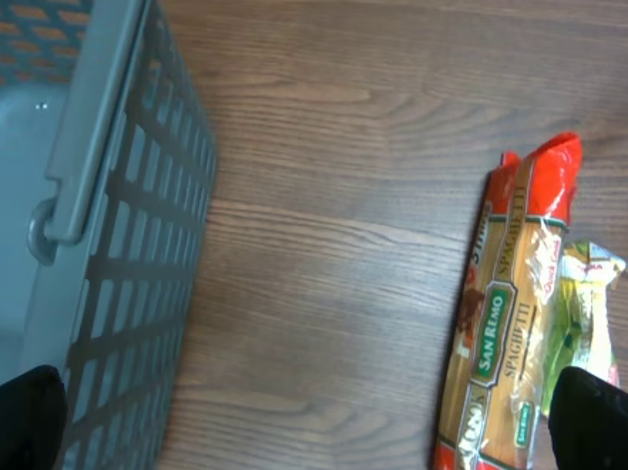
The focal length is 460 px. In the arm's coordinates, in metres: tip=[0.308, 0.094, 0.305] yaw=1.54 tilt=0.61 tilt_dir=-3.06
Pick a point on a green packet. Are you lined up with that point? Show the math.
Green packet: pixel (580, 349)
Spot straight below the gripper: (325, 321)
Error right in the picture ≈ 0.189 m
Error up in the picture ≈ -0.015 m
Picture right, in the arm's axes = (cos(yaw), sin(yaw)) = (cos(1.54), sin(1.54)) = (0.031, 1.000)
Picture up, in the arm's axes = (-sin(yaw), cos(yaw)) = (-1.000, 0.031)
Move = error right × picture right + error up × picture up = 0.189 × (0.031, 1.000) + (-0.015) × (-1.000, 0.031) = (0.021, 0.189) m
Target = tip + move = (0.308, 0.094) + (0.021, 0.189) = (0.329, 0.283) m
Distance to move = √(0.021² + 0.189²) = 0.190 m
Lined up (within 0.02 m)? 0.190 ≥ 0.02, so no
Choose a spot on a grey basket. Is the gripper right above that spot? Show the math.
Grey basket: pixel (30, 147)
Spot straight below the gripper: (325, 321)
Error right in the picture ≈ -0.284 m
Error up in the picture ≈ 0.161 m
Picture right, in the arm's axes = (cos(yaw), sin(yaw)) = (cos(1.54), sin(1.54)) = (0.031, 1.000)
Picture up, in the arm's axes = (-sin(yaw), cos(yaw)) = (-1.000, 0.031)
Move = error right × picture right + error up × picture up = -0.284 × (0.031, 1.000) + 0.161 × (-1.000, 0.031) = (-0.170, -0.279) m
Target = tip + move = (0.308, 0.094) + (-0.170, -0.279) = (0.138, -0.185) m
Distance to move = √((-0.170)² + (-0.279)²) = 0.327 m
Lined up (within 0.02 m)? 0.327 ≥ 0.02, so no
